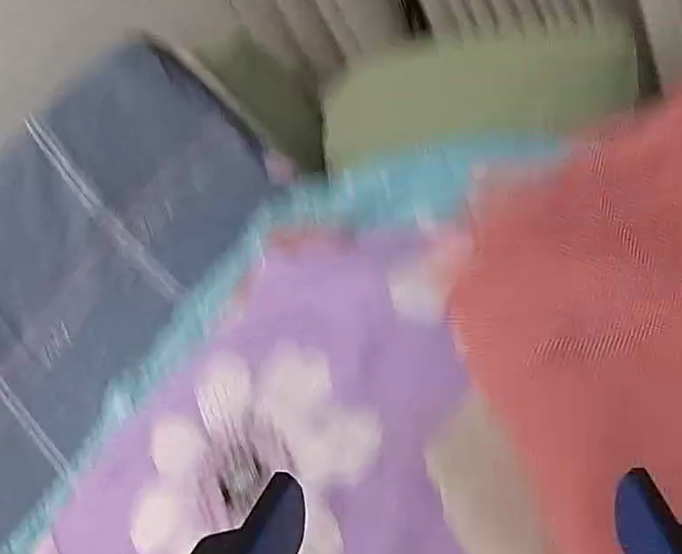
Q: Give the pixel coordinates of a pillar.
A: The camera can't see the pillar from here.
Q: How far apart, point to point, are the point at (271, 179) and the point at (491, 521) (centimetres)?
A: about 74.4cm
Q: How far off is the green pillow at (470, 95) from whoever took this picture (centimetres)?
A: about 66.3cm
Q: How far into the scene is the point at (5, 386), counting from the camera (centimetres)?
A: about 75.2cm
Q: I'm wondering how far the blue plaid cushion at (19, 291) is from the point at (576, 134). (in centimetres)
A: about 84.1cm
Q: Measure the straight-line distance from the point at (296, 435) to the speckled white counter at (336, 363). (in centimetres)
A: I don't see any speckled white counter in this image.
